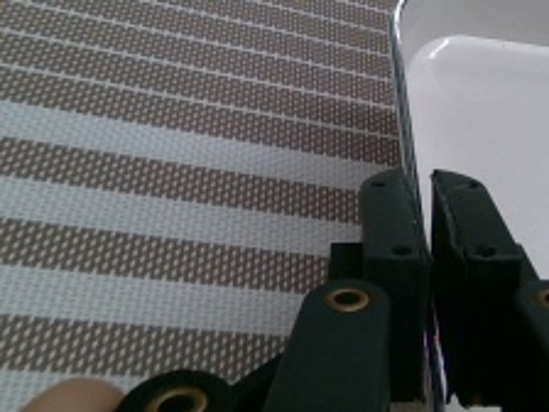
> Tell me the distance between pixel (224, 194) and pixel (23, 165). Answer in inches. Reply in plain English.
That's roughly 2.0 in.
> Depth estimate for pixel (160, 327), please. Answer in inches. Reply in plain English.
Looks like 5.2 in.
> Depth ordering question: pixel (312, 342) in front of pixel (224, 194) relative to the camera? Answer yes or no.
yes
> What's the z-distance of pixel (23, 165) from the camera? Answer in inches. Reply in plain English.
Around 5.8 in.
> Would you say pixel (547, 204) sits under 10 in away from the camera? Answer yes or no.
yes
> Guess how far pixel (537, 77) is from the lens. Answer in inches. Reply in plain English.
6.2 in or so.
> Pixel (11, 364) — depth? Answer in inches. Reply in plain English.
Its depth is about 4.9 in.
